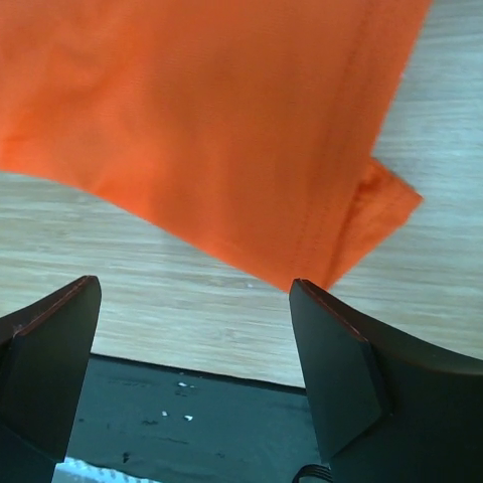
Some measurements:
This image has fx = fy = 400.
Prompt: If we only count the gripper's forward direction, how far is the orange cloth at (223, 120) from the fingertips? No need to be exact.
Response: ~0.07m

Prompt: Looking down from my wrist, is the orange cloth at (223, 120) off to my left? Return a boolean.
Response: false

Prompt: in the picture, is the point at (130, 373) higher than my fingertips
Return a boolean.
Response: false

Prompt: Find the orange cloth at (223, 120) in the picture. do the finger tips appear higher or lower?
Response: lower

